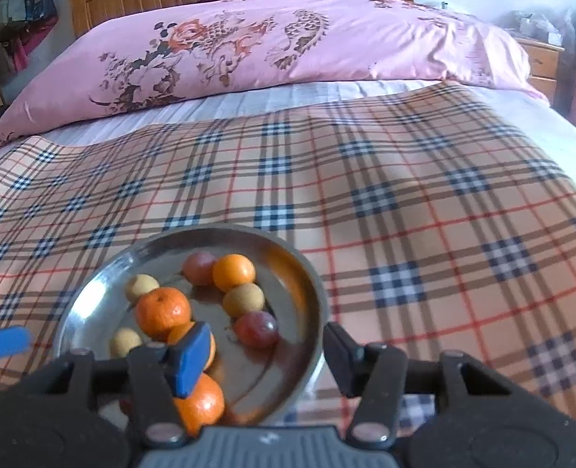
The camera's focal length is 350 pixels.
Input: Work out whether the tangerines at (163, 312) or the surface at (305, 242) is the more distant one.
Output: surface at (305, 242)
Input: So is the surface at (468, 188) further from the camera than 24 centimeters, would you say?
Output: Yes.
Input: Quick one: depth of the surface at (228, 377) in cm? Leave out the unit.
Output: 22.7
Input: Need depth of the surface at (260, 402) from the camera. Use cm. Leave out the unit.
Output: 20.2
Input: how far is the surface at (262, 169) from the tangerines at (163, 312) in real life
Use cm. Leave out the unit.
Output: 23.6
Input: the surface at (115, 210) further than 30 centimeters from cam
Output: Yes.
Input: Now find how far the surface at (115, 210) is from the surface at (260, 402). Use cm. Leave out the unit.
Output: 32.2
